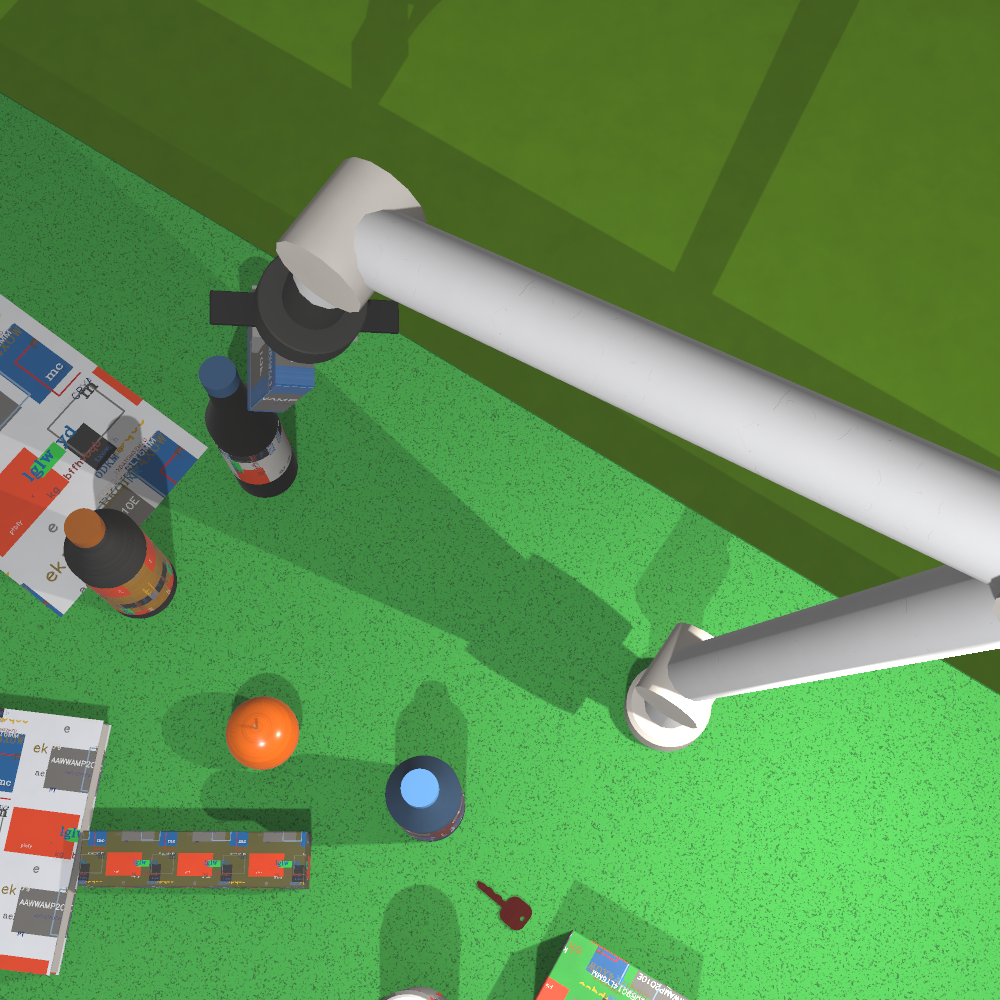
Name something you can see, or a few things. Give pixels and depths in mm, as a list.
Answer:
- box (195, 859): 1181 mm

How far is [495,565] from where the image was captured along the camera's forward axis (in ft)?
4.256

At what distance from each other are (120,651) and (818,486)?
2.789 feet

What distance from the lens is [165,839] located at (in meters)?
1.186

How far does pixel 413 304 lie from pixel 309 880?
0.664 meters

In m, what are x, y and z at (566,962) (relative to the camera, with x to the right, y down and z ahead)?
(0.054, 0.374, 1.117)

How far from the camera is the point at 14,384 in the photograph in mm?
1360

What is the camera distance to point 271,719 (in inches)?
47.15

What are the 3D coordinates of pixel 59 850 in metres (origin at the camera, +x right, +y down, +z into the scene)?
(-0.381, 0.303, 1.196)

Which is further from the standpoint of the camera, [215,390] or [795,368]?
[795,368]

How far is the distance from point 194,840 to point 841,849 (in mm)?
563

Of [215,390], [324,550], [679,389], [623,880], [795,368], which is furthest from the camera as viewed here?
[795,368]

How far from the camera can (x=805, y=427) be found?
23.45 inches

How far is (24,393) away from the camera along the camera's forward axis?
135.7 centimetres

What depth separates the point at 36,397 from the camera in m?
1.356

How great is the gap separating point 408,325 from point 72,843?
1377mm

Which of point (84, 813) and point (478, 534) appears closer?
point (84, 813)

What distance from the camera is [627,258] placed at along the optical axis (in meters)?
2.453
